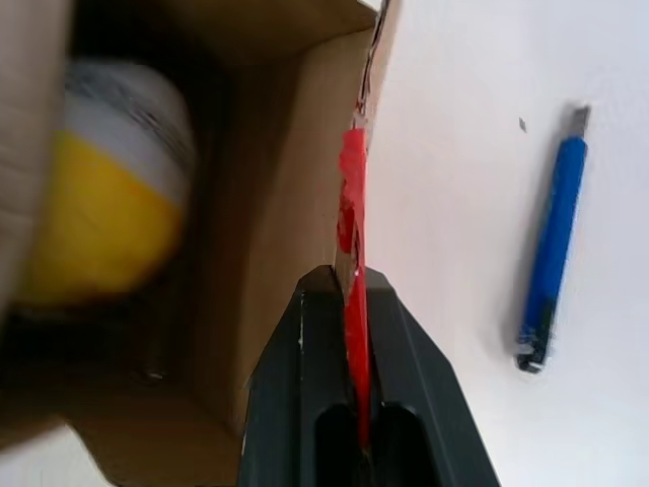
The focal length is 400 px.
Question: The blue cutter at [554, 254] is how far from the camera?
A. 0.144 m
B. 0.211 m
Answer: B

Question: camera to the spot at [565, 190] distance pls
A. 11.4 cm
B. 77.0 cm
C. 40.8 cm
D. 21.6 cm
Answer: D

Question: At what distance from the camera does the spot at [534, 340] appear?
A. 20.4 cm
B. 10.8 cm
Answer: A

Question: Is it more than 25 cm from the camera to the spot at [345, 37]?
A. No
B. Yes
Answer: A

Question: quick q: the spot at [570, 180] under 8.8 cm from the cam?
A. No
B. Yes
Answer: A

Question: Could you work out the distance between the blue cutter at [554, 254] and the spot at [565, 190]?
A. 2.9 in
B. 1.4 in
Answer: B

